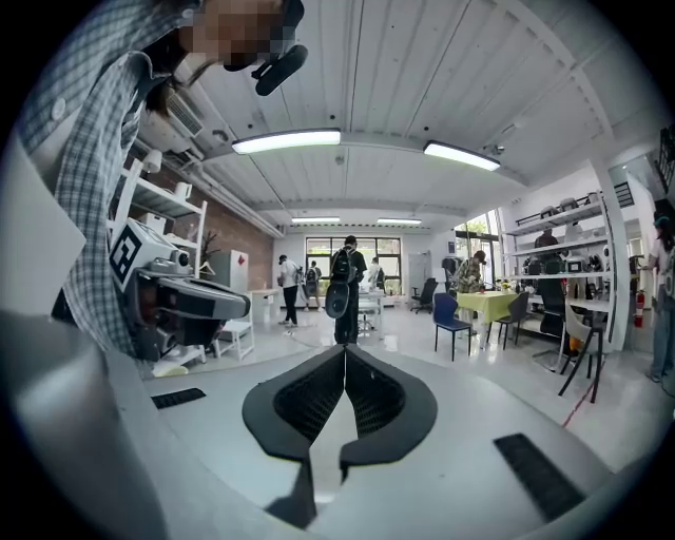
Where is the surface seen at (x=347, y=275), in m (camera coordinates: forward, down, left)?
(2.012, 0.086, -0.058)

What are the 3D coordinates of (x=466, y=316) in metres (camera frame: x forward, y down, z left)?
(2.251, 0.810, -2.089)

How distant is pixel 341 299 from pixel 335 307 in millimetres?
130

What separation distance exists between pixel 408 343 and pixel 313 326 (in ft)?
6.446

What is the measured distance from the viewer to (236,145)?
1302 millimetres

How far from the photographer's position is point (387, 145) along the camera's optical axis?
1.621 metres

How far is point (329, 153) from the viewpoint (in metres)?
2.079

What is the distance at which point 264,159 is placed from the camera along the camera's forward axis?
2075 millimetres

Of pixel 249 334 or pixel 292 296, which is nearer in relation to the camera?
pixel 249 334

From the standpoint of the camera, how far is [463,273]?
2.382 m

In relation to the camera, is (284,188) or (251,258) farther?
(251,258)

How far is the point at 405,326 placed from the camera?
3.214m

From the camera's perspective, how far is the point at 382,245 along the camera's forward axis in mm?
5006

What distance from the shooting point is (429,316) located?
381.8cm

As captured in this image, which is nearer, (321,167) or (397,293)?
(321,167)

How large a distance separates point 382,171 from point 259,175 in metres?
2.183

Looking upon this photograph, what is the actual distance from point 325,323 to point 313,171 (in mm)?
3166

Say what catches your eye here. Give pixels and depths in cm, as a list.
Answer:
- white cabinet (236, 270): 241.5 cm
- blue chair (450, 315): 199.2 cm
- yellow-green table (488, 304): 169.5 cm
